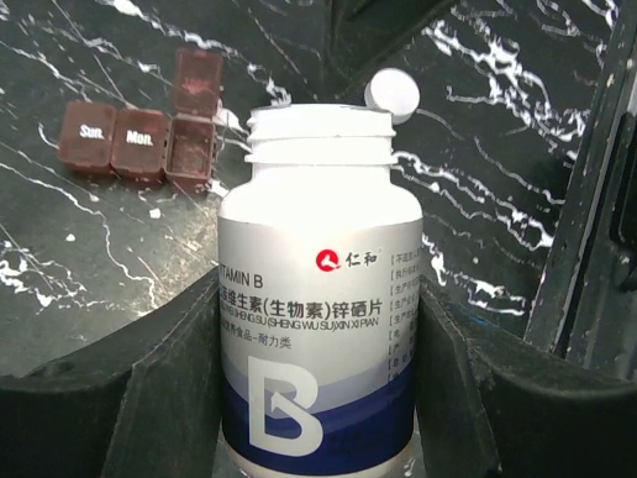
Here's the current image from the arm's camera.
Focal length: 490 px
Find which of the spot at pixel (x=600, y=51) and the spot at pixel (x=285, y=409) lies farther from the camera. Answer: spot at pixel (x=600, y=51)
What is the distance between the camera and the spot at pixel (x=175, y=221), in inches? Number only. Answer: 11.7
Depth of the spot at pixel (x=225, y=394) from the viewer, in inches? Number only. Answer: 4.6
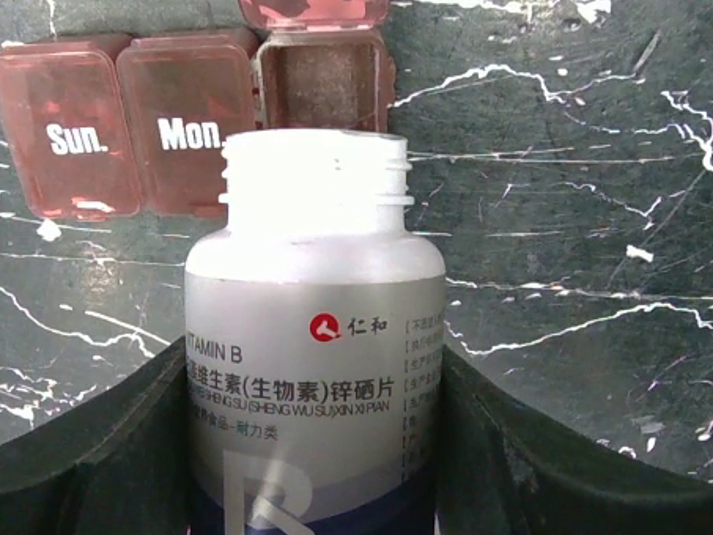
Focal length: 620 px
Find which of the spot at pixel (x=487, y=180) and the spot at pixel (x=262, y=59) lies farther from the camera. Answer: spot at pixel (x=487, y=180)
What is the distance between the camera and the spot at pixel (x=707, y=21), in inches? Number only. Answer: 5.7
Depth of the spot at pixel (x=413, y=98) from the viewer, in inches? Number only. Answer: 6.0
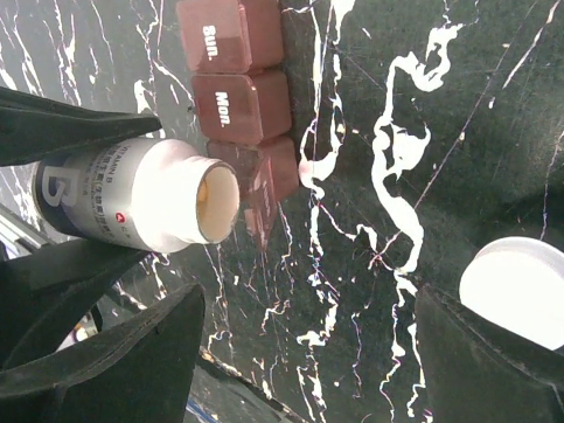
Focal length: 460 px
Find which of the spot at pixel (x=54, y=41) and the spot at pixel (x=432, y=396) lies farther from the camera. Answer: spot at pixel (x=54, y=41)
What is the distance between the camera and the spot at pixel (x=125, y=43), in inches? Number only. Answer: 10.7
Depth of the spot at pixel (x=68, y=164) from the viewer, in inches? Number only. Answer: 8.0
